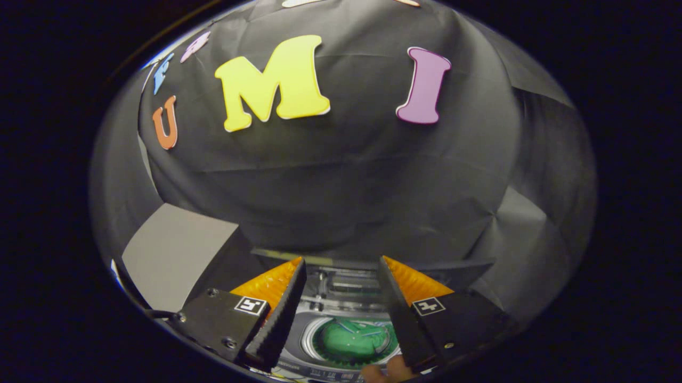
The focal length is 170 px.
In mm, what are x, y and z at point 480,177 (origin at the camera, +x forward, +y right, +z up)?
(461, 461, 83)

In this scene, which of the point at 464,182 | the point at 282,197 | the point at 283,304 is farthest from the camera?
the point at 282,197

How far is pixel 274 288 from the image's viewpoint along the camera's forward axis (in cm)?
8.8

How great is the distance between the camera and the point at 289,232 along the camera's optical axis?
81.6 centimetres

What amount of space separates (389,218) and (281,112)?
61.2 centimetres

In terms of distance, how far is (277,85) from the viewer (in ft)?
1.147

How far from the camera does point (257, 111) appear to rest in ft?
1.331

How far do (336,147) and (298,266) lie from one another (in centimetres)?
45.5

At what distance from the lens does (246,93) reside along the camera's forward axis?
358mm

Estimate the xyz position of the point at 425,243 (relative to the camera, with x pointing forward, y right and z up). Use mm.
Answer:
(767, 394, -252)

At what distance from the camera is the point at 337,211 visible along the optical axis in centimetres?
71.0

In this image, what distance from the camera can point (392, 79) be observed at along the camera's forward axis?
343mm

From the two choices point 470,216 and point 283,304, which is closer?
point 283,304

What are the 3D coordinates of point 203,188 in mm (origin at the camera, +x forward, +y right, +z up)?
(638, -684, 58)

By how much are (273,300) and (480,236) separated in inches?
29.16

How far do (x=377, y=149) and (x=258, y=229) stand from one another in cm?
71.8

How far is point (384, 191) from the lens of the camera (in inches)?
24.96

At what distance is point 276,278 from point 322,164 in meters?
0.494

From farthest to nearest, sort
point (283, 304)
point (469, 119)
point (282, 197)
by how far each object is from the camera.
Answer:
point (282, 197) → point (469, 119) → point (283, 304)

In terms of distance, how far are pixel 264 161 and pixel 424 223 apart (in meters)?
0.709

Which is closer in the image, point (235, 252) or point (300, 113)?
point (235, 252)

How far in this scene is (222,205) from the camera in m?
0.705

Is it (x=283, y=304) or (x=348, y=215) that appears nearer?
(x=283, y=304)
